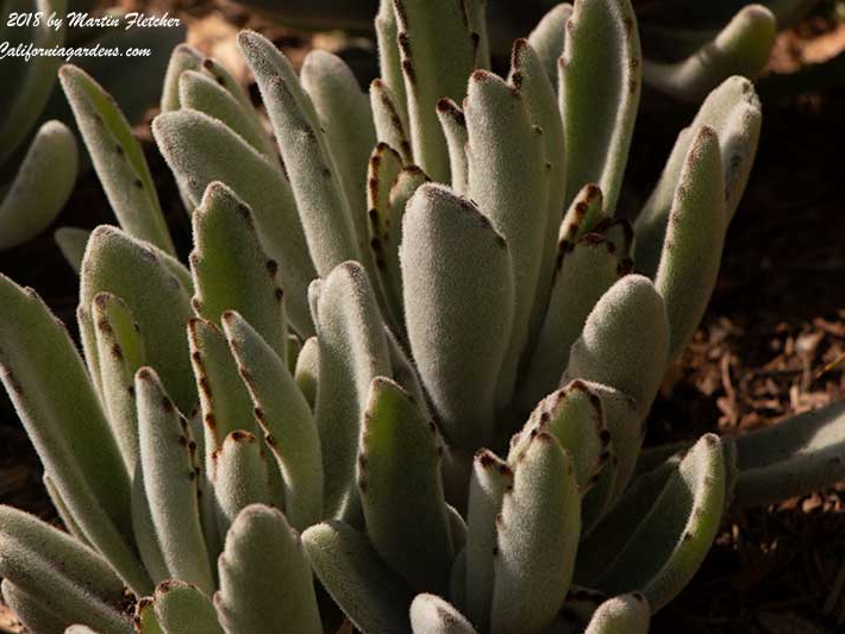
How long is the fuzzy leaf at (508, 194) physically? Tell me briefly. close to 5.9 centimeters
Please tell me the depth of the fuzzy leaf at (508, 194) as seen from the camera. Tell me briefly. Maybe 39.1 centimeters.
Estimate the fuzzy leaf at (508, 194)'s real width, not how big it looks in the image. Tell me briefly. Around 1.4 centimeters across.
